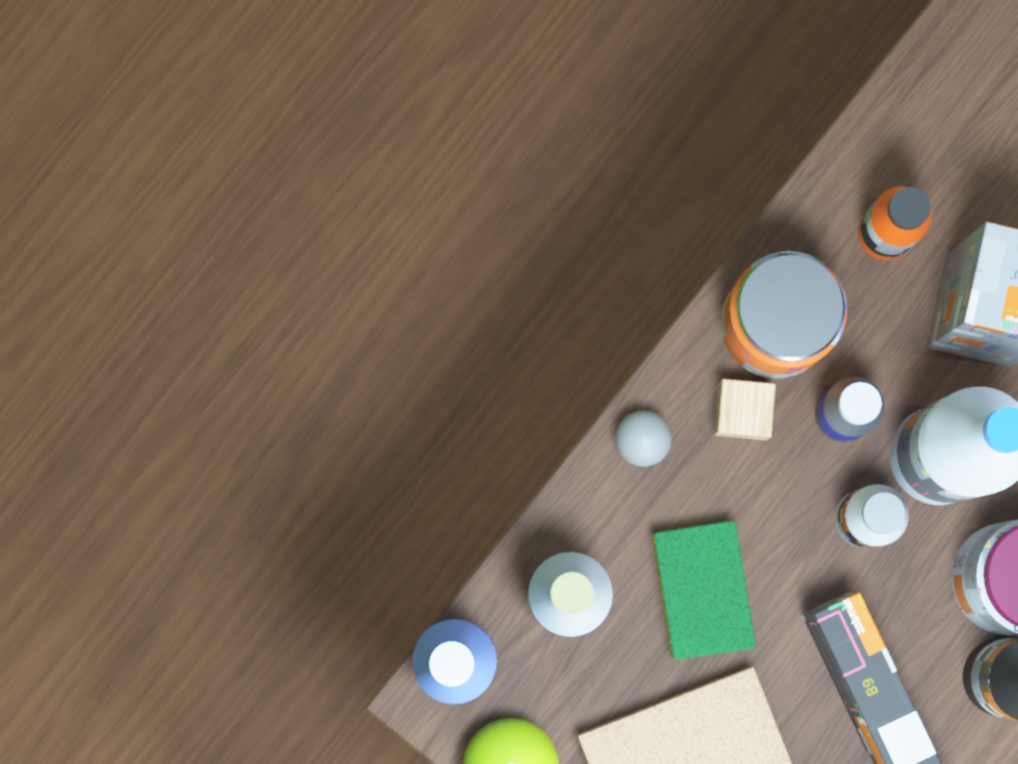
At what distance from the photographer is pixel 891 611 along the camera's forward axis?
2.127m

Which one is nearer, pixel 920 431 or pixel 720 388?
pixel 920 431

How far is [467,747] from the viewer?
2080mm

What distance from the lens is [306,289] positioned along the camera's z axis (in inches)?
111.07

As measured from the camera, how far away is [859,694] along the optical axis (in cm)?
203.2

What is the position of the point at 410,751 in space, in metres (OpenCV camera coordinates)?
(-0.099, 0.371, 2.782)

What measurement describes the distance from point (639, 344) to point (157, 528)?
0.522m

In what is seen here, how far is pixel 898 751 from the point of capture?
202.9 cm

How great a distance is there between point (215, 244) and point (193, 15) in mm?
238

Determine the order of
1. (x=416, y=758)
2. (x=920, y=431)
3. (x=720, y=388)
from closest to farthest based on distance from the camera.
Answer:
(x=920, y=431) → (x=720, y=388) → (x=416, y=758)

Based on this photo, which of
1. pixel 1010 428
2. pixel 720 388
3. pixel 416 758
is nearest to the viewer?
pixel 1010 428

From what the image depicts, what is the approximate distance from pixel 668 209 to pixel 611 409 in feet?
2.366

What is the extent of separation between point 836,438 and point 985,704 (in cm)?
22.9

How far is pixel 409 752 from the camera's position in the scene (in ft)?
9.128

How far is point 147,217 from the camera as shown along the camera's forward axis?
282.7 cm

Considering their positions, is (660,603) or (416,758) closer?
(660,603)

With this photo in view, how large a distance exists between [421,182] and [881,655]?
0.963 metres

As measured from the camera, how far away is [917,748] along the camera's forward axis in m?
2.029

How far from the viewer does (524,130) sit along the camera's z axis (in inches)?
111.62

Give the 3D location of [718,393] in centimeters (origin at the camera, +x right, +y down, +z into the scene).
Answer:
(16.1, 0.9, 213.5)

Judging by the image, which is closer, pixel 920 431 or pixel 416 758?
pixel 920 431

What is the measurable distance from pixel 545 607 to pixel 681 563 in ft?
0.497

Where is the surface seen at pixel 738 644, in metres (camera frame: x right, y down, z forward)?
(0.173, 0.198, 2.093)
